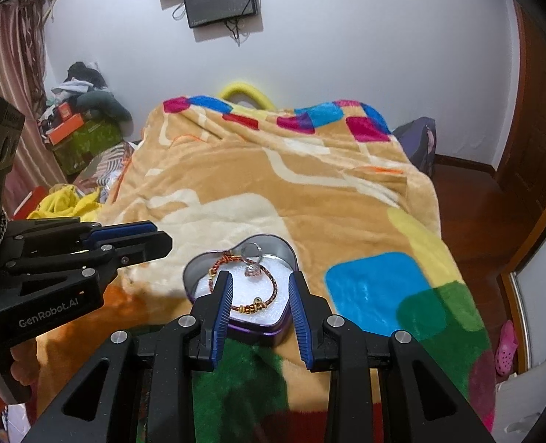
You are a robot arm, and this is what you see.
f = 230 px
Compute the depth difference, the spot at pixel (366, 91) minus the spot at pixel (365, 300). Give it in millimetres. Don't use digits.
nine hundred forty-six millimetres

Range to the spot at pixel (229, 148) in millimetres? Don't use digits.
three hundred fifty-eight millimetres

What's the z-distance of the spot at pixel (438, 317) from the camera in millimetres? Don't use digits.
one hundred fifty-eight millimetres

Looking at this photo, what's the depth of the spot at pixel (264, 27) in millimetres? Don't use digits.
nine hundred twenty-seven millimetres

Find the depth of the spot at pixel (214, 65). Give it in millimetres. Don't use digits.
one thousand one hundred sixteen millimetres

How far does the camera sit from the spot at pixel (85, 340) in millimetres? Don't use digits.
one hundred thirty-two millimetres

